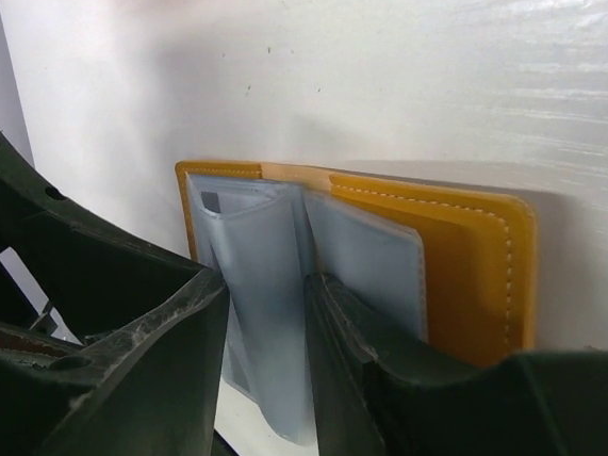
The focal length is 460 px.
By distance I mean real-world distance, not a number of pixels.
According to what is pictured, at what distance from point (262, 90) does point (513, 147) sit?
0.286ft

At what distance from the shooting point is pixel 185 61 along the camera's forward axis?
0.622 feet

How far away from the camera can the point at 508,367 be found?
0.039 meters

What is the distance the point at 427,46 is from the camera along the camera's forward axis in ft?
0.348

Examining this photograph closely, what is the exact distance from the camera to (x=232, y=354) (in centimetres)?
18.9

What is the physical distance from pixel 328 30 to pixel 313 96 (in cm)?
1.9

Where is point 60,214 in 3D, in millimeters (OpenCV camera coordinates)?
(-96, -5, 174)

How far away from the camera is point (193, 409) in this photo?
0.104 meters

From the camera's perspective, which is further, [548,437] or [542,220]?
[542,220]

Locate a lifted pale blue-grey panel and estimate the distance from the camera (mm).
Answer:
(267, 249), 143 mm

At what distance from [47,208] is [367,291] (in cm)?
12.9

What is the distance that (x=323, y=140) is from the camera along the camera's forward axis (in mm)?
139

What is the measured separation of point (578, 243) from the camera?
0.303 ft

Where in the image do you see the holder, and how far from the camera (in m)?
(464, 270), 0.108 m

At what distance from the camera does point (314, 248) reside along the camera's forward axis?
5.75 inches

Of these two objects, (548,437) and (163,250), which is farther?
(163,250)

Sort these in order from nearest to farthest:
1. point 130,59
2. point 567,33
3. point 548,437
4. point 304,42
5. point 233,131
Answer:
1. point 548,437
2. point 567,33
3. point 304,42
4. point 233,131
5. point 130,59

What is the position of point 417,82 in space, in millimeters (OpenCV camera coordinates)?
(27, -34, 110)

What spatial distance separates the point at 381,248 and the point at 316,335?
0.098ft
